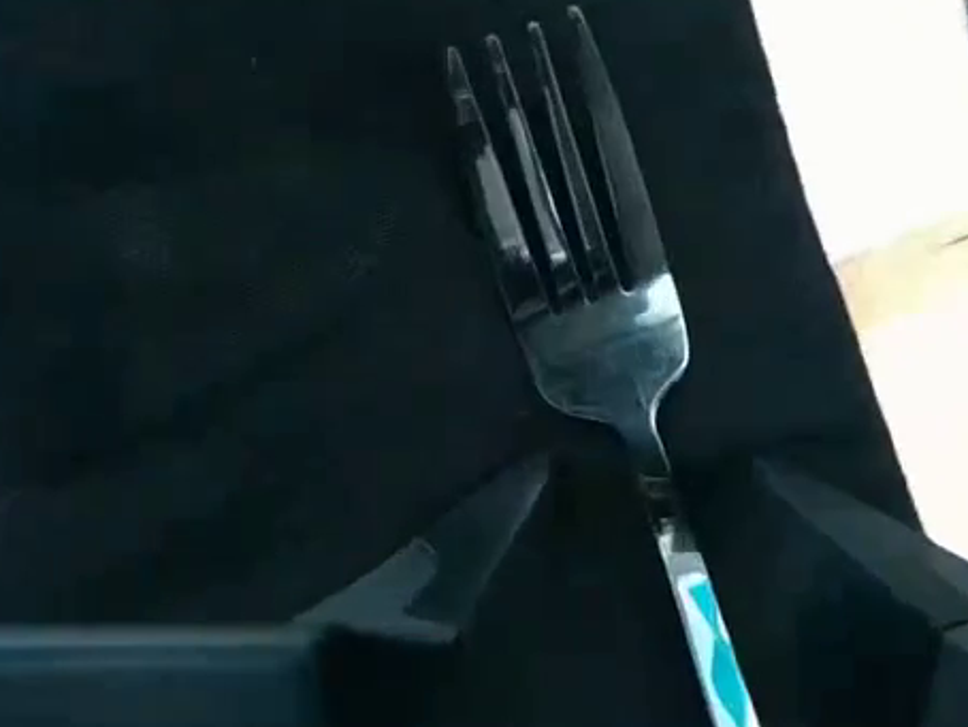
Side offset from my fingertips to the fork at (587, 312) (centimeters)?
1.0 centimeters to the left

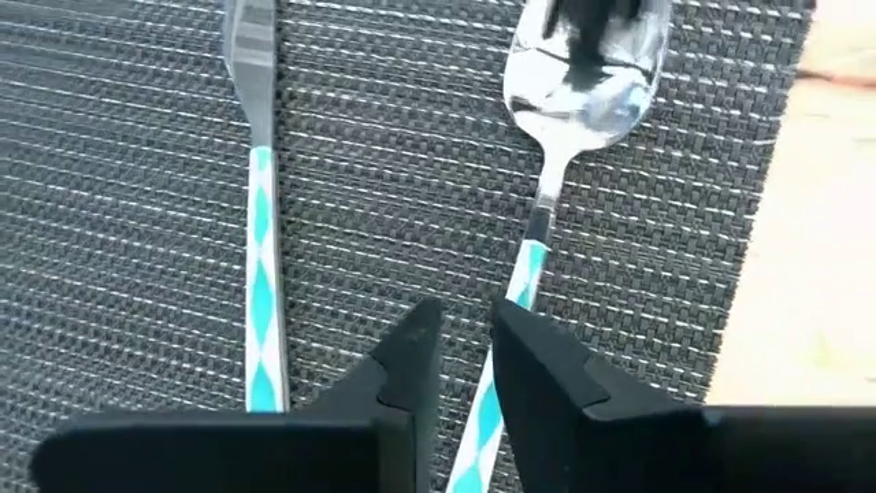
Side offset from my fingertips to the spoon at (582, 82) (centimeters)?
3.6 centimeters to the right

